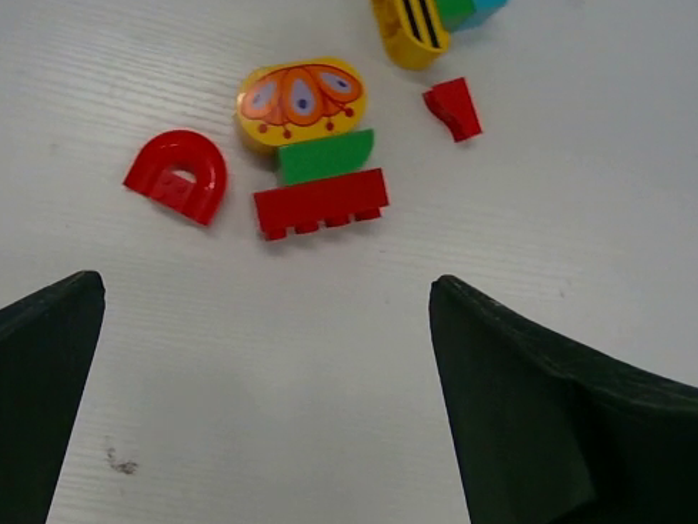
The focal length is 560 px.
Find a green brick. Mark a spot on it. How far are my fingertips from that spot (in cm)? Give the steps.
Where the fingertips would meet: at (261, 284), depth ~ 14.9 cm
Green brick: at (331, 156), depth ~ 26.4 cm
Forward = object depth - fingertip depth = 26.4 - 14.9 = 11.5 cm
Right of the fingertips ~ 2.9 cm
Down from the fingertips ~ -4.8 cm
Total distance = sqrt(forward**2 + right**2 + down**2) = sqrt(11.5**2 + 2.9**2 + (-4.8)**2) = 12.8 cm
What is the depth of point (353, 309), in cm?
29.4
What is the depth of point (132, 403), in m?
0.278
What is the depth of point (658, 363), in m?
0.315
